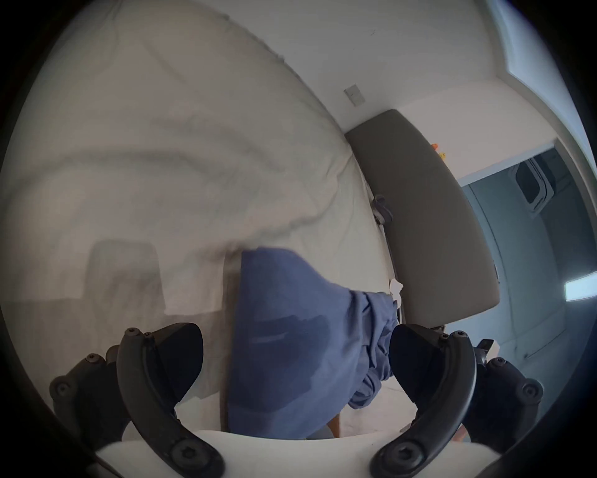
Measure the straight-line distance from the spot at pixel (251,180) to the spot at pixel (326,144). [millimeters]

roughly 441 mm

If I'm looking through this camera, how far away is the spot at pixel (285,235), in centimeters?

roughly 19.3 cm

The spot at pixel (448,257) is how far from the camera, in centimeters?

roughly 61.1 cm

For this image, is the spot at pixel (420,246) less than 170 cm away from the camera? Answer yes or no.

yes

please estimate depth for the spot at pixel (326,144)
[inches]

roughly 20.3 in

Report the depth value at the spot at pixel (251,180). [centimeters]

roughly 17.5 cm

